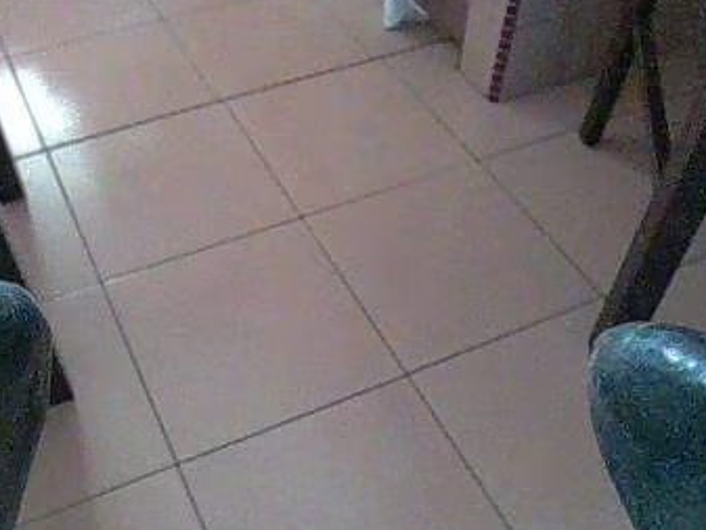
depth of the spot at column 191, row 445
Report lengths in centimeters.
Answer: Approximately 86.2 centimeters.
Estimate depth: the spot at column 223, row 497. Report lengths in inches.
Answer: Roughly 32.7 inches.
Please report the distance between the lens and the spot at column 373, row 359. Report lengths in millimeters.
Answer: 945 millimeters.
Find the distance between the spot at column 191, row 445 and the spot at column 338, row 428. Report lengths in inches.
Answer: I get 6.0 inches.
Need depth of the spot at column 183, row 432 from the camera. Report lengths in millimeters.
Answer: Roughly 872 millimeters from the viewpoint.
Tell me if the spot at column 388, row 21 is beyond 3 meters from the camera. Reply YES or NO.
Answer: NO
